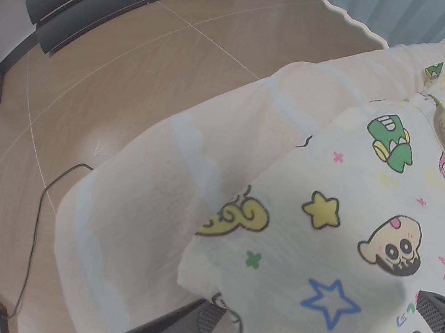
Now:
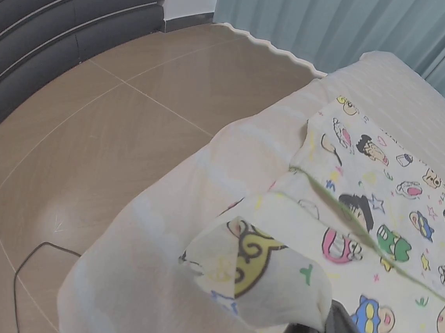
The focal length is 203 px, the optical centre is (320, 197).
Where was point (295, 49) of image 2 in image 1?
[370, 23]
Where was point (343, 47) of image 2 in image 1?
[422, 29]
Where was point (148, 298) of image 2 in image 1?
[155, 231]
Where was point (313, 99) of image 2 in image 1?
[397, 60]
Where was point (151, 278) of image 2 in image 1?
[166, 206]
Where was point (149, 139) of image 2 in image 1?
[207, 82]
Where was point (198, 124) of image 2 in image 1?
[260, 76]
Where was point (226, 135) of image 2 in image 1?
[298, 68]
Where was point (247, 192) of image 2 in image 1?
[316, 130]
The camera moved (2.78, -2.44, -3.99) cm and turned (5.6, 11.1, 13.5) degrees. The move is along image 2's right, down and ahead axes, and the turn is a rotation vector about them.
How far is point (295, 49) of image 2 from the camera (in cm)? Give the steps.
Same point in image 1: (370, 23)
Lens distortion: too large to triangulate
Estimated depth ~ 130.3 cm
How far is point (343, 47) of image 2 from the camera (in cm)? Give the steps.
Same point in image 1: (422, 29)
Lens distortion: too large to triangulate
Estimated depth ~ 118.6 cm
